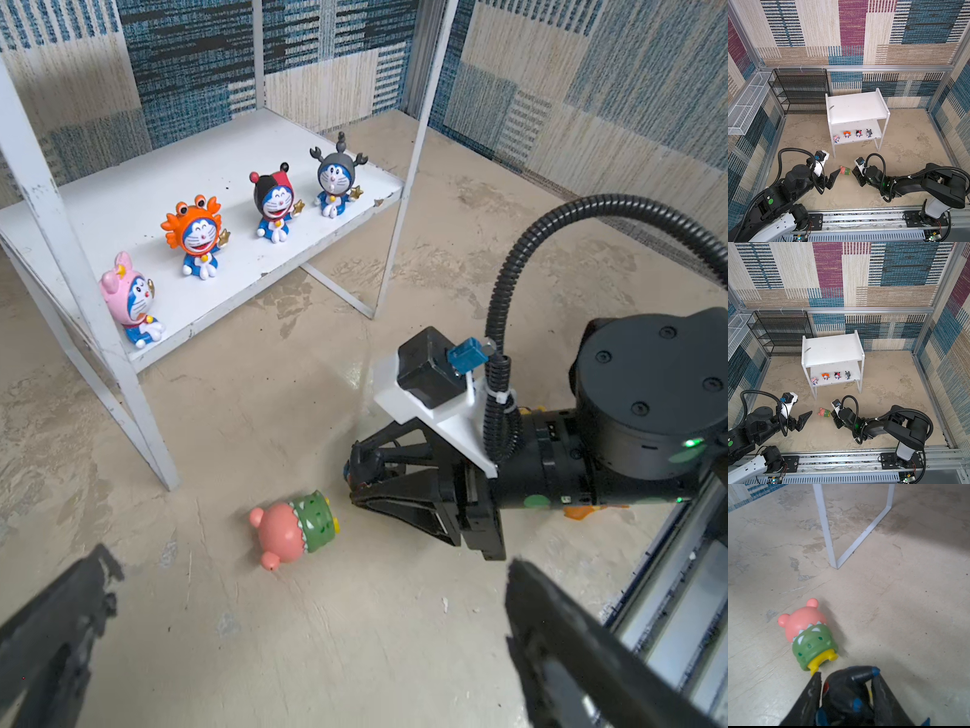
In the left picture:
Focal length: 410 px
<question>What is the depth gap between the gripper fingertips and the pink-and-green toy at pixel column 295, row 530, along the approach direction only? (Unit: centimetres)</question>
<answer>15.9</answer>
